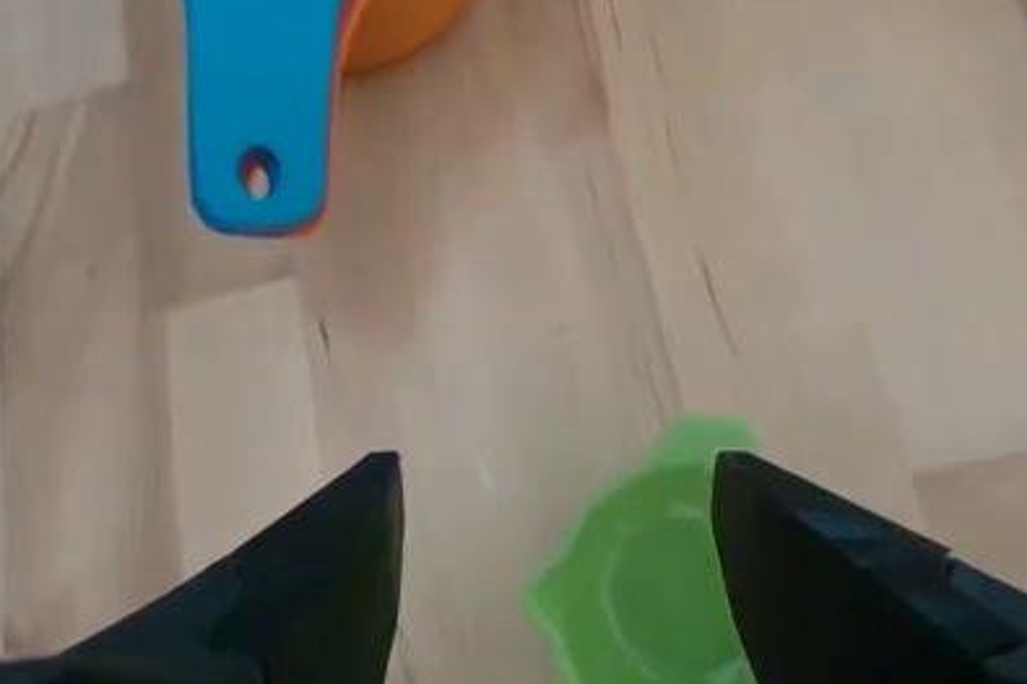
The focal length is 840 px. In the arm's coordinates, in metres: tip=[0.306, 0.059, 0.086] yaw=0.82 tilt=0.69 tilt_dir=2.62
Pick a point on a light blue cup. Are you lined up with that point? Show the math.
Light blue cup: at (258, 22)
Spot straight below the gripper: (600, 530)
Gap right in the picture ≈ -0.067 m
Gap up in the picture ≈ 0.104 m
Picture right, in the arm's axes = (cos(yaw), sin(yaw)) = (cos(0.82), sin(0.82)) = (0.682, 0.731)
Picture up, in the arm's axes = (-sin(yaw), cos(yaw)) = (-0.731, 0.682)
Move = gap right × picture right + gap up × picture up = -0.067 × (0.682, 0.731) + 0.104 × (-0.731, 0.682) = (-0.122, 0.022) m
Goal = tip + move = (0.306, 0.059) + (-0.122, 0.022) = (0.184, 0.081) m
Length of the move = √((-0.122)² + 0.022²) = 0.124 m
Lined up (within 0.02 m)? 0.124 ≥ 0.02, so no
